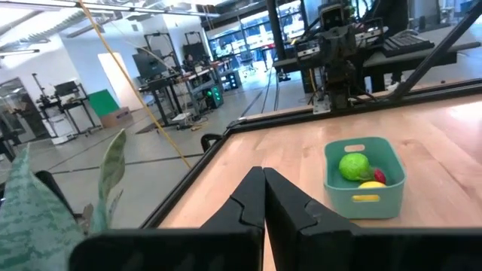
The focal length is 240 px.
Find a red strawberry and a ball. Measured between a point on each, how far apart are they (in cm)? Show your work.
Red strawberry: pixel (379, 175), depth ≈ 37.0 cm
Ball: pixel (354, 166), depth ≈ 39.3 cm
Gap in the image plane ≈ 3.0 cm
Depth gap = 39.3 - 37.0 = 2.3 cm
Distance = √(gap in the image plane² + depth gap²) = √(3.0² + 2.3²) = 3.8 cm
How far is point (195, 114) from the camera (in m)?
4.291
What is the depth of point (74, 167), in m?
3.653
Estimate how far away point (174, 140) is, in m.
3.668
